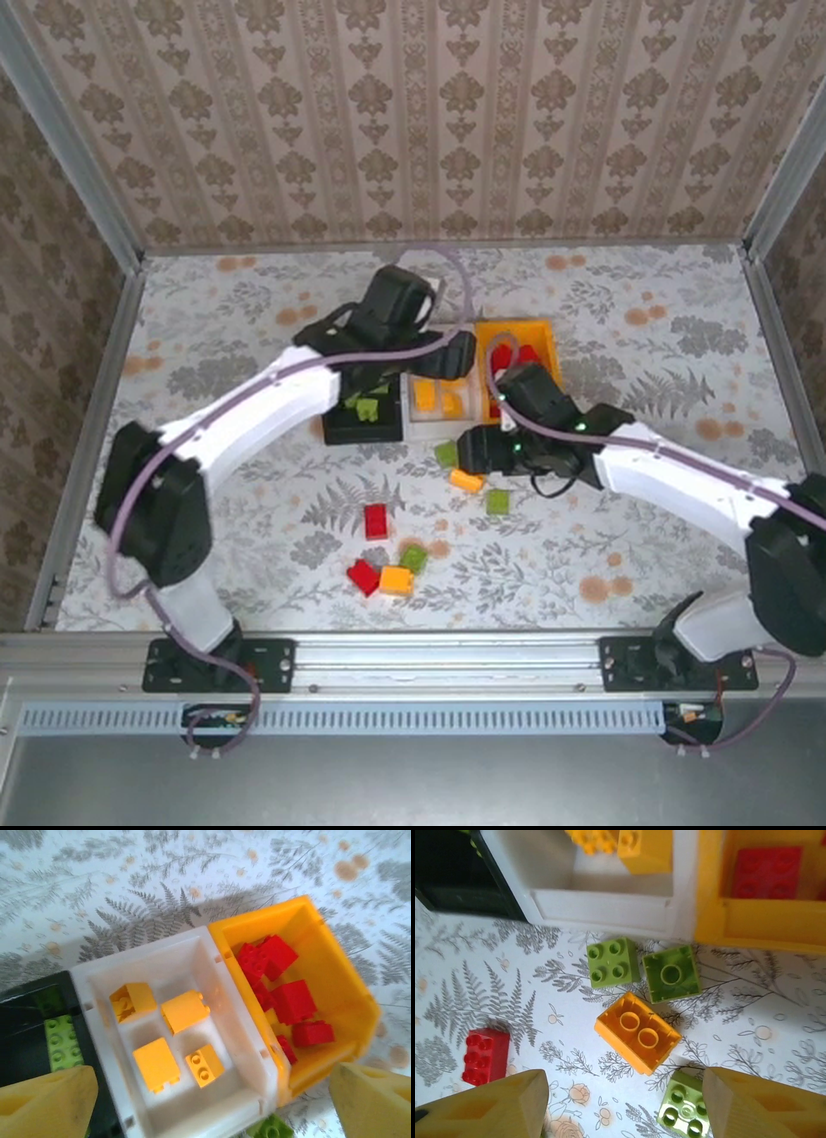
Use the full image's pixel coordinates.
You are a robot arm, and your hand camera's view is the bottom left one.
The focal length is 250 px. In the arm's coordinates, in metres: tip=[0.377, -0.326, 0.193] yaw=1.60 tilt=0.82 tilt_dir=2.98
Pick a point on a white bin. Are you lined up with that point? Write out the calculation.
White bin: at (241, 1042)
Going straight down, the gripper lands at: (180, 1076)
Error right in the picture ≈ 0.051 m
Error up in the picture ≈ 0.029 m
Picture right, in the arm's axes = (cos(yaw), sin(yaw)) = (cos(1.60), sin(1.60)) = (-0.029, 1.000)
Picture up, in the arm's axes = (-sin(yaw), cos(yaw)) = (-1.000, -0.029)
Move = error right × picture right + error up × picture up = 0.051 × (-0.029, 1.000) + 0.029 × (-1.000, -0.029) = (-0.030, 0.050) m
New position = tip + move = (0.377, -0.326) + (-0.030, 0.050) = (0.347, -0.276) m
Length of the move = √((-0.030)² + 0.050²) = 0.058 m
Lined up (within 0.02 m)? 0.058 ≥ 0.02, so no
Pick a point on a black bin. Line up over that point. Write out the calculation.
Black bin: at (25, 1042)
Going straight down, the gripper lands at: (180, 1076)
Error right in the picture ≈ -0.148 m
Error up in the picture ≈ 0.032 m
Picture right, in the arm's axes = (cos(yaw), sin(yaw)) = (cos(1.60), sin(1.60)) = (-0.029, 1.000)
Picture up, in the arm's axes = (-sin(yaw), cos(yaw)) = (-1.000, -0.029)
Move = error right × picture right + error up × picture up = -0.148 × (-0.029, 1.000) + 0.032 × (-1.000, -0.029) = (-0.028, -0.149) m
New position = tip + move = (0.377, -0.326) + (-0.028, -0.149) = (0.349, -0.475) m
Length of the move = √((-0.028)² + (-0.149)²) = 0.152 m
Lined up to begin with (within 0.02 m)? 0.152 ≥ 0.02, so no
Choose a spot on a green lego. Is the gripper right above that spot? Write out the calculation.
Green lego: at (61, 1037)
Going straight down, the gripper lands at: (180, 1076)
Error right in the picture ≈ -0.114 m
Error up in the picture ≈ 0.036 m
Picture right, in the arm's axes = (cos(yaw), sin(yaw)) = (cos(1.60), sin(1.60)) = (-0.029, 1.000)
Picture up, in the arm's axes = (-sin(yaw), cos(yaw)) = (-1.000, -0.029)
Move = error right × picture right + error up × picture up = -0.114 × (-0.029, 1.000) + 0.036 × (-1.000, -0.029) = (-0.033, -0.115) m
New position = tip + move = (0.377, -0.326) + (-0.033, -0.115) = (0.344, -0.441) m
Length of the move = √((-0.033)² + (-0.115)²) = 0.120 m
Lined up (within 0.02 m)? 0.120 ≥ 0.02, so no
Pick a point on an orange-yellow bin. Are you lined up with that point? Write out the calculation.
Orange-yellow bin: at (334, 971)
Going straight down, the gripper lands at: (180, 1076)
Error right in the picture ≈ 0.152 m
Error up in the picture ≈ 0.100 m
Picture right, in the arm's axes = (cos(yaw), sin(yaw)) = (cos(1.60), sin(1.60)) = (-0.029, 1.000)
Picture up, in the arm's axes = (-sin(yaw), cos(yaw)) = (-1.000, -0.029)
Move = error right × picture right + error up × picture up = 0.152 × (-0.029, 1.000) + 0.100 × (-1.000, -0.029) = (-0.104, 0.149) m
New position = tip + move = (0.377, -0.326) + (-0.104, 0.149) = (0.273, -0.177) m
Length of the move = √((-0.104)² + 0.149²) = 0.182 m
Lined up (within 0.02 m)? 0.182 ≥ 0.02, so no
